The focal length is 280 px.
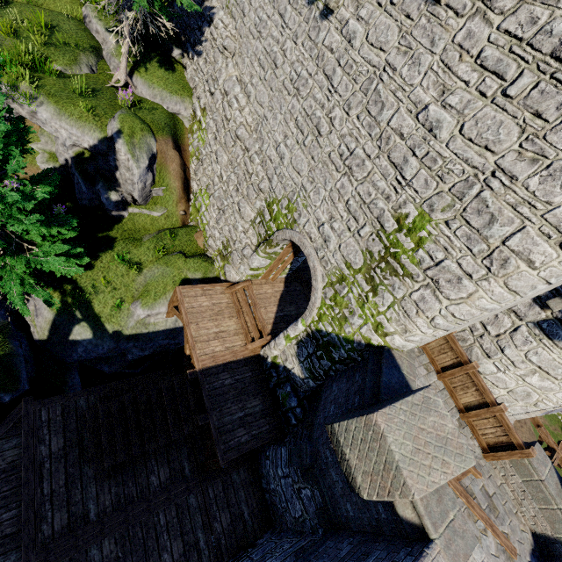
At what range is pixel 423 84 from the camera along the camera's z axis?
5668mm

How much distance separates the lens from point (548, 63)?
422cm

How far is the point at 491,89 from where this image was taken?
15.7 feet

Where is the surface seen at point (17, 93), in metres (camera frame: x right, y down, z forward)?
(-9.08, -6.45, 9.66)

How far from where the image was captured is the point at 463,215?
5.25 meters

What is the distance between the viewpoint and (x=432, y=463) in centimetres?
468

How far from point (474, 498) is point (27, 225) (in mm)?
13072

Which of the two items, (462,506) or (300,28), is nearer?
(462,506)

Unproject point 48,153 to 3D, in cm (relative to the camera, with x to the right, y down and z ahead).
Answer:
(-900, -495, 1088)

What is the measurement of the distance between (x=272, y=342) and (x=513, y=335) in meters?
7.54

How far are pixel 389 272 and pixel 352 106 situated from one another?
4.28m

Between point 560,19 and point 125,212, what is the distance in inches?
521

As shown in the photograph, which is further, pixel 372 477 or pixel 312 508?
pixel 312 508

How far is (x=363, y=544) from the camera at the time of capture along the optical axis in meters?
5.46

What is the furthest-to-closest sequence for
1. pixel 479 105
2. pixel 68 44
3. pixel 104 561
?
pixel 68 44 > pixel 104 561 > pixel 479 105

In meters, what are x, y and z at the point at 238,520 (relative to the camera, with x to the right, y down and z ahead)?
(-1.41, 7.92, 9.30)

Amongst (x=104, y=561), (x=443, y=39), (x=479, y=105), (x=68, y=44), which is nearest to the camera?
(x=479, y=105)

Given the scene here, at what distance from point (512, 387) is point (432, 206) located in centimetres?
777

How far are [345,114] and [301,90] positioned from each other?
7.10 ft

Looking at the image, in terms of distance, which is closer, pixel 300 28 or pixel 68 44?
pixel 300 28

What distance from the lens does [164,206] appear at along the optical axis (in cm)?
1265

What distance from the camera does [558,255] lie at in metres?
4.34

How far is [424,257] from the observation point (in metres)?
5.86
